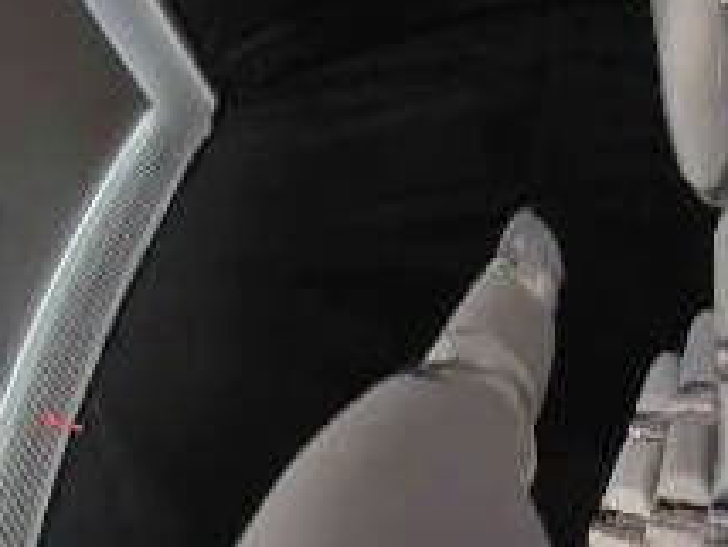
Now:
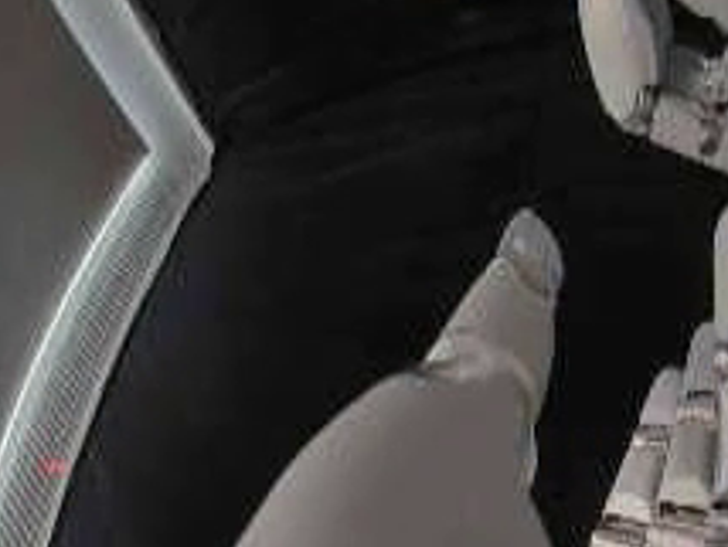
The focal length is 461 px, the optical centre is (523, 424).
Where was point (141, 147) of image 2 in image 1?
[143, 102]
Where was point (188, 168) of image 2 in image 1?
[191, 123]
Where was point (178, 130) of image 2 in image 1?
[181, 86]
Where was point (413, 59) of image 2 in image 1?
[418, 19]
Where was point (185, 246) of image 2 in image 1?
[187, 201]
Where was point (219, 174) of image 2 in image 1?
[220, 130]
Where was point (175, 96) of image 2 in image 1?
[178, 52]
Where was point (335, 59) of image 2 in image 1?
[339, 17]
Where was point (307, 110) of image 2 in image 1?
[311, 67]
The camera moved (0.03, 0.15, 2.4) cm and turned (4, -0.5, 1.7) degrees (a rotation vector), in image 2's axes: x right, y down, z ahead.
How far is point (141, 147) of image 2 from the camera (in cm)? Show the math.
Same point in image 1: (143, 102)
Lens distortion: too large to triangulate
Depth by eye: about 96.8 cm
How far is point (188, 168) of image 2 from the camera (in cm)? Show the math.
Same point in image 1: (191, 123)
Lens distortion: too large to triangulate
Depth by eye: about 112.6 cm
